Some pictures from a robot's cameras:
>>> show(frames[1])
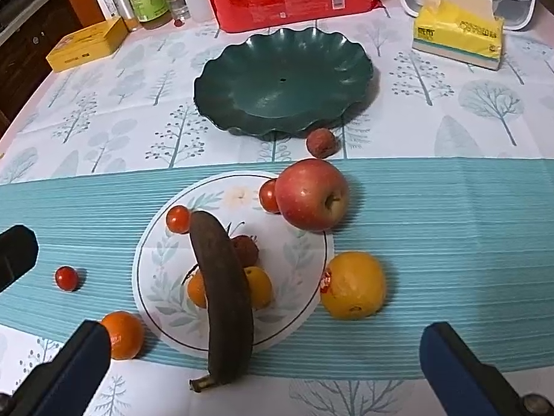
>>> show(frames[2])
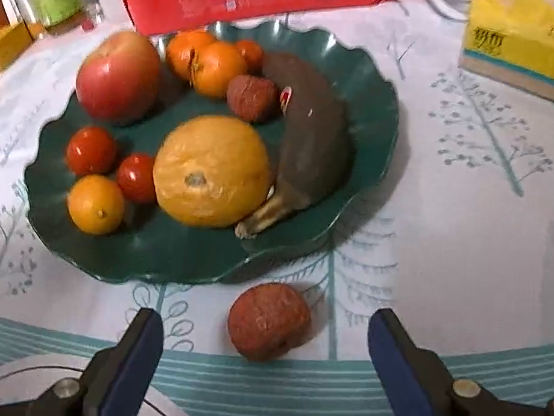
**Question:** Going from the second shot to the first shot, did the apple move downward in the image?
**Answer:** yes

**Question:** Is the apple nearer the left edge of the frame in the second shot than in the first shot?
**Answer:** yes

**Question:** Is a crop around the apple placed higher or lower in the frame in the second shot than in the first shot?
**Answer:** higher

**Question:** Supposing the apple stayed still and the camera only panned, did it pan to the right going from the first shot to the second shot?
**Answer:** yes

